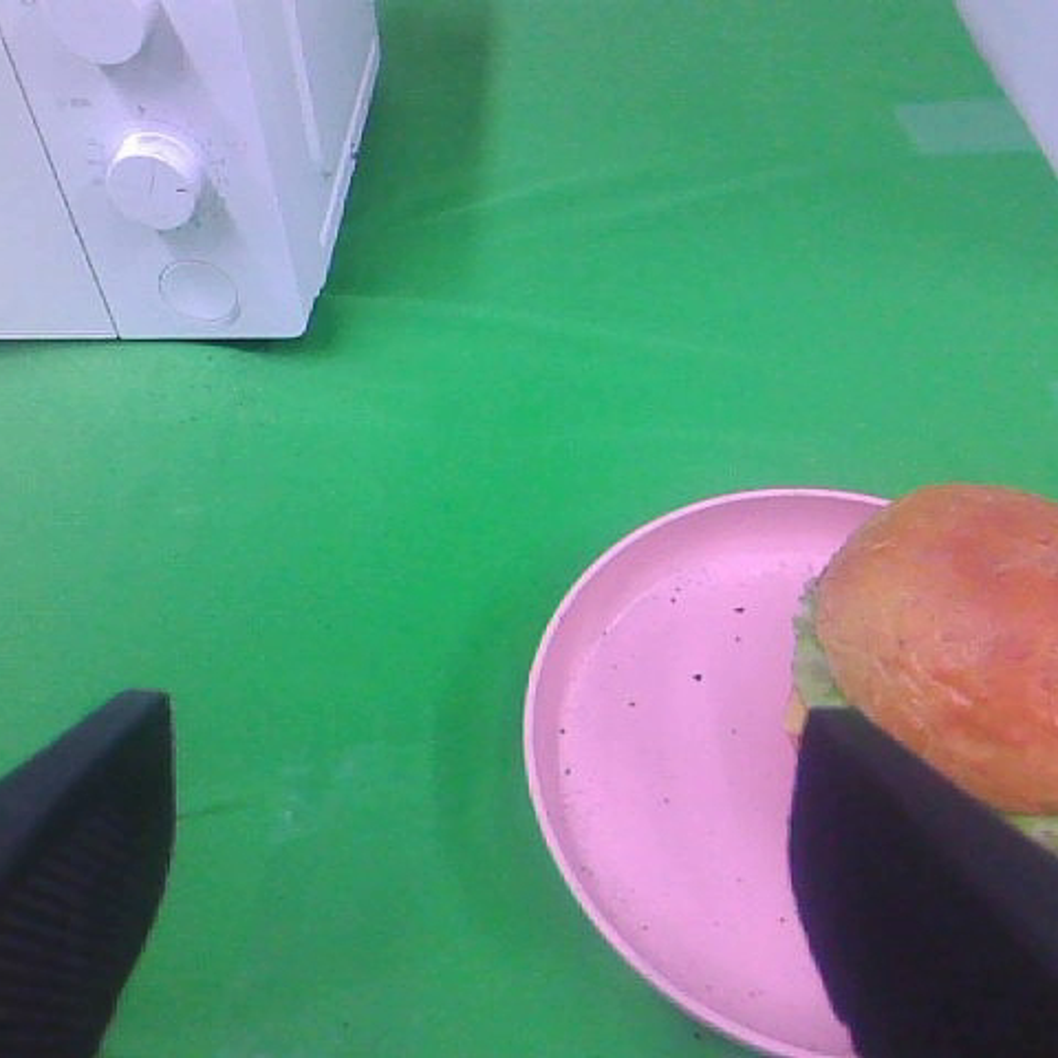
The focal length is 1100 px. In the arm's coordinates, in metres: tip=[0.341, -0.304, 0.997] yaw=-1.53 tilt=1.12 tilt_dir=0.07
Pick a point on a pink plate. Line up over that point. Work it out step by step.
Pink plate: at (671, 750)
Spot straight below the gripper: below the image
Error right in the image: about 0.054 m
Error up in the image: about 0.137 m
Image right, in the arm's axes = (cos(yaw), sin(yaw)) = (cos(-1.53), sin(-1.53)) = (0.041, -0.999)
Image up, in the arm's axes = (-sin(yaw), cos(yaw)) = (0.999, 0.041)
Move = error right * image right + error up * image up = 0.054 * (0.041, -0.999) + 0.137 * (0.999, 0.041) = (0.139, -0.048) m
Goal = tip + move = (0.341, -0.304) + (0.139, -0.048) = (0.480, -0.352) m
Distance to move = sqrt(0.139^2 + (-0.048)^2) = 0.147 m
Lined up before moving (within 0.02 m)? 0.147 >= 0.02, so no
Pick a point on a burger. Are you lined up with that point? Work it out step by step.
Burger: at (997, 651)
Spot straight below the gripper: below the image
Error right in the image: about 0.135 m
Error up in the image: about 0.118 m
Image right, in the arm's axes = (cos(yaw), sin(yaw)) = (cos(-1.53), sin(-1.53)) = (0.041, -0.999)
Image up, in the arm's axes = (-sin(yaw), cos(yaw)) = (0.999, 0.041)
Move = error right * image right + error up * image up = 0.135 * (0.041, -0.999) + 0.118 * (0.999, 0.041) = (0.123, -0.130) m
Goal = tip + move = (0.341, -0.304) + (0.123, -0.130) = (0.464, -0.434) m
Distance to move = sqrt(0.123^2 + (-0.130)^2) = 0.179 m
Lined up (within 0.02 m)? 0.179 >= 0.02, so no
